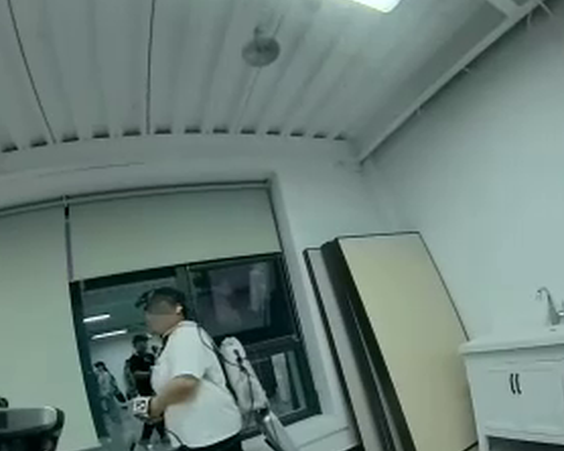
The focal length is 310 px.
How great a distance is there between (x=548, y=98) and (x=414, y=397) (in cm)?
223.5

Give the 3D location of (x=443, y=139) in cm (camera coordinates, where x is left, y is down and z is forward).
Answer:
(-133.9, -78.3, 248.2)

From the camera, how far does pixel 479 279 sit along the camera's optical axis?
7.053 ft

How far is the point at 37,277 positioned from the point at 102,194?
2.829 ft

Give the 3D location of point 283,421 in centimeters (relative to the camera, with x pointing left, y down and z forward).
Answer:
(0.6, 166.8, 228.3)

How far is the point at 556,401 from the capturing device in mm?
1142

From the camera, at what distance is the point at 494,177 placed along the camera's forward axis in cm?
207.1

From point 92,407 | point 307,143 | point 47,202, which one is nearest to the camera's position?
point 92,407

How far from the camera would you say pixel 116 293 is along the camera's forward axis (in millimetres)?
2227

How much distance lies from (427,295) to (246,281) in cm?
155.1

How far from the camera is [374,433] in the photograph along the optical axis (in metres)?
1.947

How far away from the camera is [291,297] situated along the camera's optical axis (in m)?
2.759

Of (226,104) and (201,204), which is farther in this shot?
(201,204)

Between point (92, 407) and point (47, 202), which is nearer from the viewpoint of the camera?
point (92, 407)

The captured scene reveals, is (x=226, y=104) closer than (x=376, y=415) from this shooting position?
No

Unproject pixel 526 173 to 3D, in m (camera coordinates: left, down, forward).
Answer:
(-1.664, -0.449, 1.837)

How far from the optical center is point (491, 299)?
2044mm

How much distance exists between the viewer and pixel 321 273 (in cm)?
253.7

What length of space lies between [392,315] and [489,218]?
1067 mm

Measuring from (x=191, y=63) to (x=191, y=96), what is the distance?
30.7cm

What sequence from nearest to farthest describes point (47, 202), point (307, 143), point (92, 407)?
point (92, 407) < point (47, 202) < point (307, 143)

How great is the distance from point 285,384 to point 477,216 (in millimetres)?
2153

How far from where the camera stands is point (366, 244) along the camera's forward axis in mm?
2434
